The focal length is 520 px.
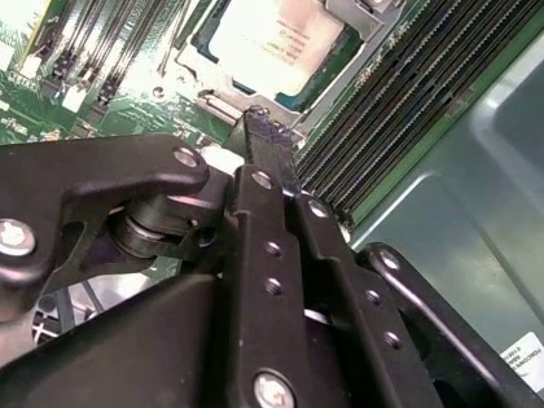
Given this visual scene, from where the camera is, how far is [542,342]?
0.528ft

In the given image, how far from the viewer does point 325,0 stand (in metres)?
0.195

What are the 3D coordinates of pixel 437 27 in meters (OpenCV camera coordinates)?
(0.066, -0.071, 0.212)

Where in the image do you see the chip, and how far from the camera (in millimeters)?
(276, 29), 199 millimeters

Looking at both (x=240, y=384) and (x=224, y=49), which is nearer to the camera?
(x=240, y=384)

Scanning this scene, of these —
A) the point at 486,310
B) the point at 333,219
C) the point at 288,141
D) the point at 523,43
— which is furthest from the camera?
the point at 523,43

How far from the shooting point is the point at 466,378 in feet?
0.341

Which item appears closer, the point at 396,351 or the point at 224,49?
the point at 396,351

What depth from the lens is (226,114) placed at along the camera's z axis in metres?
0.219

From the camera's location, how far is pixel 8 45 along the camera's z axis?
0.653 feet

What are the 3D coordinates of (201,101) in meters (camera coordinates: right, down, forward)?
(-0.030, -0.043, 0.215)

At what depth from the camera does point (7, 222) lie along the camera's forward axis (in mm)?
68

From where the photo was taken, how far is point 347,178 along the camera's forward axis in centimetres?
24.5

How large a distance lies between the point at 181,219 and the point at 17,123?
14.9cm

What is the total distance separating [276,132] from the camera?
0.534ft

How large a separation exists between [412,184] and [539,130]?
0.059 m

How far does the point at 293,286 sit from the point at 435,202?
0.513ft

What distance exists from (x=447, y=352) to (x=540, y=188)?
10.5 cm
